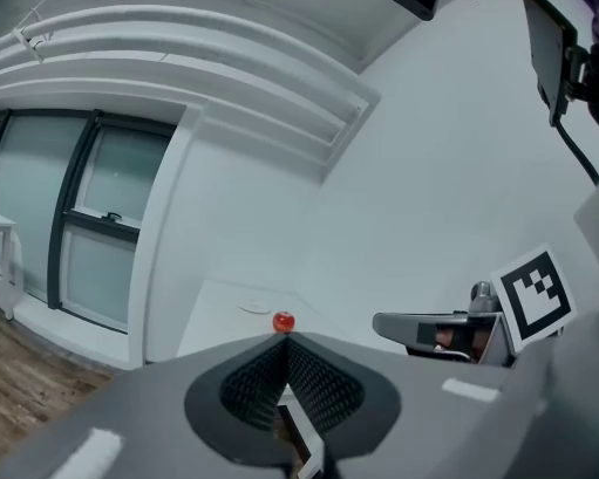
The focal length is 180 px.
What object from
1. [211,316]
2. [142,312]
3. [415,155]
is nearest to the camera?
[211,316]

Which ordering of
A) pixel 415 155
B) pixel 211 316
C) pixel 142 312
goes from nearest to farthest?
pixel 211 316
pixel 415 155
pixel 142 312

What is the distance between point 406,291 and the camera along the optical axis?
55.9cm

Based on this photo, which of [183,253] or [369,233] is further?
[183,253]

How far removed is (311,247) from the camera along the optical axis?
1.183 meters

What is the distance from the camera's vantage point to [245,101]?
3.405ft

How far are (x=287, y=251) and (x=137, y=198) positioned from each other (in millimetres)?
1201

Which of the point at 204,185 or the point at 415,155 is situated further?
the point at 204,185

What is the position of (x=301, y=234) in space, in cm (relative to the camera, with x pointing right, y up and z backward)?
(1.6, 3.3, -120.7)

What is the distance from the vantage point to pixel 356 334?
680 millimetres

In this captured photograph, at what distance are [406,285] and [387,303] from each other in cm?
10.3

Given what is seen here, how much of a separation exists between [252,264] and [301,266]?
340 mm

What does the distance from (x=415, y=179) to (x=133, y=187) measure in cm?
174.9

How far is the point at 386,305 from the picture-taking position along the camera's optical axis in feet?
1.999

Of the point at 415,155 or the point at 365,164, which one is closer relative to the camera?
the point at 415,155

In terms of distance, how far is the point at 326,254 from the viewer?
102.1 centimetres

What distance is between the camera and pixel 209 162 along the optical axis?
0.966 meters

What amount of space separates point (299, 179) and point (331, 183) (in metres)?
0.218

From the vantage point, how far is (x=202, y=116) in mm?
916

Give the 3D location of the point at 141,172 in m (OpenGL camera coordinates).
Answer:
(-1.189, 0.528, -1.022)

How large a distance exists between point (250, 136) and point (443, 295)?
1.299 m

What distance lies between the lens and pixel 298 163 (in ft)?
3.925

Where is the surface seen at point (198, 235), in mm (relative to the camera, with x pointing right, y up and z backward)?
(-590, 26, -949)
